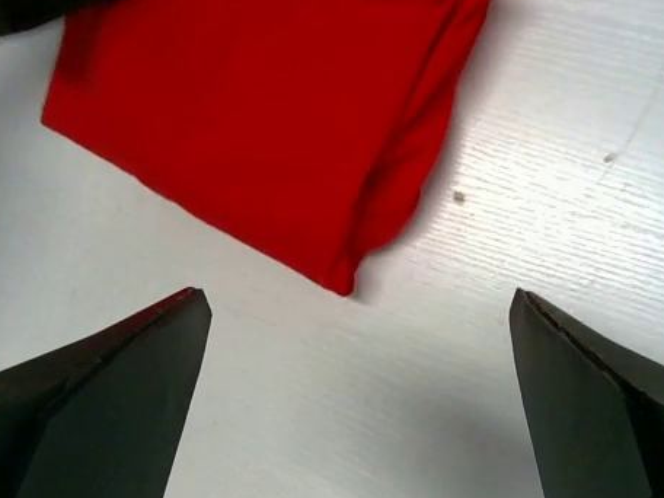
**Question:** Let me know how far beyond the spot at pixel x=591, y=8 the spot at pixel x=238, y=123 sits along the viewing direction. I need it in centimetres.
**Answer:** 5.0 centimeters

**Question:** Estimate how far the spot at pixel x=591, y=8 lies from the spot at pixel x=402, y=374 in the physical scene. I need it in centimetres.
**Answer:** 20.6 centimeters

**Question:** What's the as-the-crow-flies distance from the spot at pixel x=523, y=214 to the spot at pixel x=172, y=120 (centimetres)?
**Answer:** 20.3 centimeters

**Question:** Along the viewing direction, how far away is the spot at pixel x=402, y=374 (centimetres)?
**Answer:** 29.0 centimeters

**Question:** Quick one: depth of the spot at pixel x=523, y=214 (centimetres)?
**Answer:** 27.3 centimeters

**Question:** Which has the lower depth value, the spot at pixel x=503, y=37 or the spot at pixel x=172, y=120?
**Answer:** the spot at pixel x=503, y=37

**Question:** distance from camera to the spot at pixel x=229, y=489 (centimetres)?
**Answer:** 32.4 centimeters

